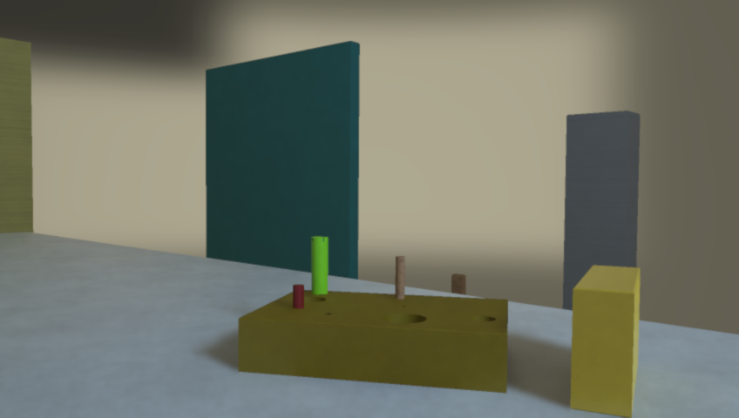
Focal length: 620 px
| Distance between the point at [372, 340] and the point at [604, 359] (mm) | 124 |
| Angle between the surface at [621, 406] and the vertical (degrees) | 0 |
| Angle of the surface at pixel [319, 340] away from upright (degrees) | 0 |
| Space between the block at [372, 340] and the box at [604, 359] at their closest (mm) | 35 |
